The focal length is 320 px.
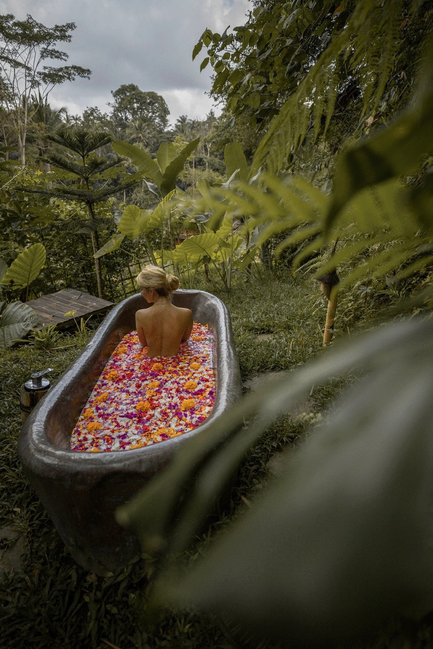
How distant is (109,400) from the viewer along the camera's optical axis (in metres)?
2.27

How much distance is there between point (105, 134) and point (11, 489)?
3880 mm

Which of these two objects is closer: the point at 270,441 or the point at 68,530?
the point at 68,530

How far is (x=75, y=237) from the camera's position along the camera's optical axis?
493 centimetres

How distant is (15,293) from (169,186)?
2.57 meters

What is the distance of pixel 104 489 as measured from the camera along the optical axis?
1.21m

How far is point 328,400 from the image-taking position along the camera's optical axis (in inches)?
85.7

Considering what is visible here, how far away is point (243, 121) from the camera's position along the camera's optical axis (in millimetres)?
7684

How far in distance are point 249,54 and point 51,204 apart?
4.83 m

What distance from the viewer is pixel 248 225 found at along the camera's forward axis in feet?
1.06

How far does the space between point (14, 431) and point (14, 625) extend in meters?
1.22

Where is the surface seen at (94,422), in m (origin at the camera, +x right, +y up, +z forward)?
(-0.76, -0.61, 2.01)

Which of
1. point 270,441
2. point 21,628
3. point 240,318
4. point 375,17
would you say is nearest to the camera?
point 375,17

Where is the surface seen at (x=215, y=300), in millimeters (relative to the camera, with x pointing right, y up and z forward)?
(-7, 258, 3379)

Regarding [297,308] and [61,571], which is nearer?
[61,571]

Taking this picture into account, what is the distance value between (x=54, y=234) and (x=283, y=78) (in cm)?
444

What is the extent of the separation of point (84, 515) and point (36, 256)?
9.74 ft

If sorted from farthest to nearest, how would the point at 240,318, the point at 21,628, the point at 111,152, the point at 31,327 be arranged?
the point at 111,152
the point at 240,318
the point at 31,327
the point at 21,628

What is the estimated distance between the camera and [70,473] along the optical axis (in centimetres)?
119

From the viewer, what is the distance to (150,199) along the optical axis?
20.7 meters

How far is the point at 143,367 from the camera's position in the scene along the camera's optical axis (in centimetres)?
274

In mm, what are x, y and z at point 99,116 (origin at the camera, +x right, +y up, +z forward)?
(-9421, 16761, 25750)

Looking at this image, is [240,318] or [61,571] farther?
[240,318]
